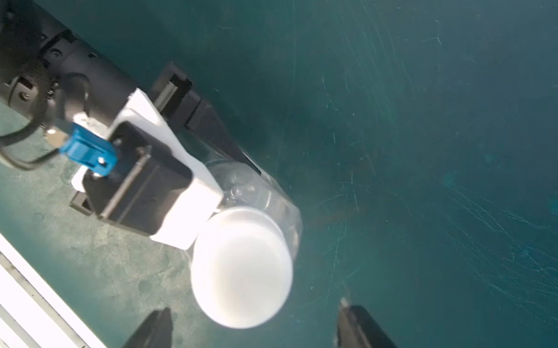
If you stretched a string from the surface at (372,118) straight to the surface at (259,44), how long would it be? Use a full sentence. In the real scene, the surface at (372,118) and the surface at (259,44) are separated by 12.4 cm, point to point.
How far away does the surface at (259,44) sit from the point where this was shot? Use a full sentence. The picture puts the surface at (259,44) at a depth of 27.9 cm.
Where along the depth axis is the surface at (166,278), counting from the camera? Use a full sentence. Along the camera's viewing axis, the surface at (166,278) is 28.3 cm out.
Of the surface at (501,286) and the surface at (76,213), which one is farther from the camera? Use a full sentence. Of the surface at (76,213) and the surface at (501,286), the one with the larger depth is the surface at (501,286).
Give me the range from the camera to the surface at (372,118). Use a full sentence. In camera coordinates, the surface at (372,118) has a depth of 30.5 cm.
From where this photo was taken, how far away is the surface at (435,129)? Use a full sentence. The surface at (435,129) is at a depth of 31.7 cm.
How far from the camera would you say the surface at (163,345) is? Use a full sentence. The range from the camera to the surface at (163,345) is 8.7 cm.
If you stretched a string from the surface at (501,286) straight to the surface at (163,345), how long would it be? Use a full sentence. From the surface at (501,286) to the surface at (163,345) it is 36.6 cm.
